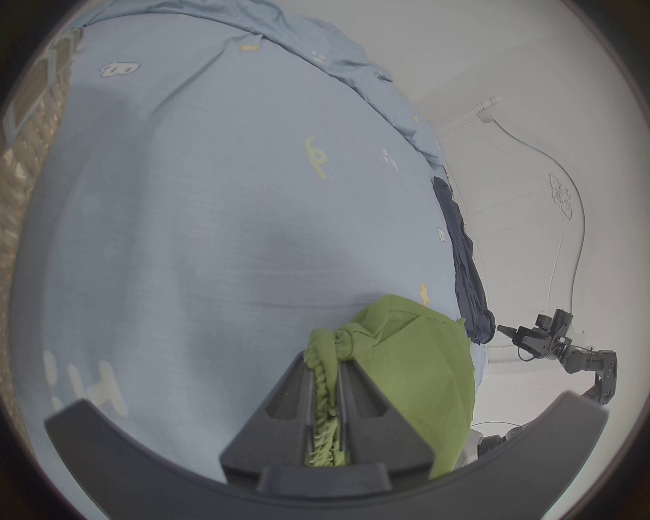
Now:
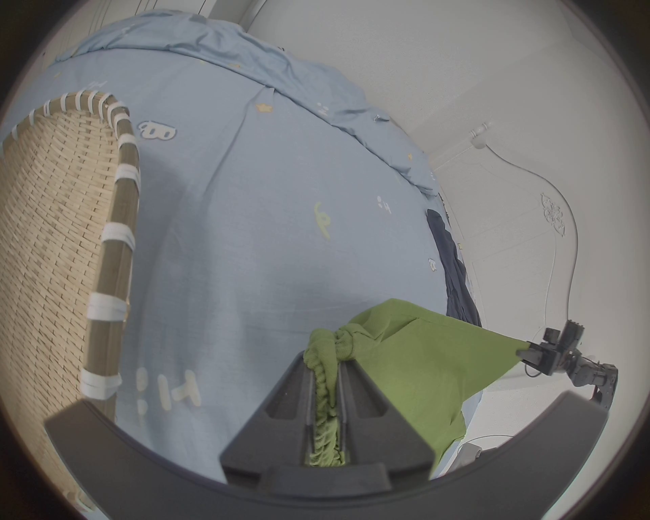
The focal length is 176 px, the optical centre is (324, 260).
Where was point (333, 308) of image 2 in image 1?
[331, 272]
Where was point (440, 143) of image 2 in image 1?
[445, 115]
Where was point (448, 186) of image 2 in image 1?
[452, 159]
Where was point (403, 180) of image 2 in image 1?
[407, 143]
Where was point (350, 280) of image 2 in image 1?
[353, 236]
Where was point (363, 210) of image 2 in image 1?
[366, 158]
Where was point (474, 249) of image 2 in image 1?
[478, 226]
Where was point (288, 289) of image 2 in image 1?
[261, 239]
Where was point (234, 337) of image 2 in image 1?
[168, 311]
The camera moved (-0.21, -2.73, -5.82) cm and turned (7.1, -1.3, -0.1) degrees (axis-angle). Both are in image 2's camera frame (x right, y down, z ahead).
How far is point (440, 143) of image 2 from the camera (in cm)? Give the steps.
Match in image 1: (445, 115)
Lens distortion: too large to triangulate
Depth ~ 102.2 cm
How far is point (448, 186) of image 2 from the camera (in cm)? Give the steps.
Match in image 1: (452, 159)
Lens distortion: too large to triangulate
Depth ~ 92.4 cm
